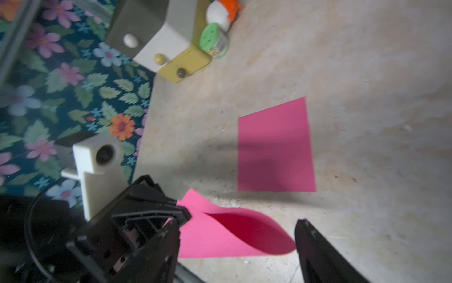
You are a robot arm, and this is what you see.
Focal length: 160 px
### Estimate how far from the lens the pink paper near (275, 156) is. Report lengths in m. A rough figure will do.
The pink paper near (275, 156) sits about 0.28 metres away.

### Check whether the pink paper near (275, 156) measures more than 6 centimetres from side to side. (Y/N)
Y

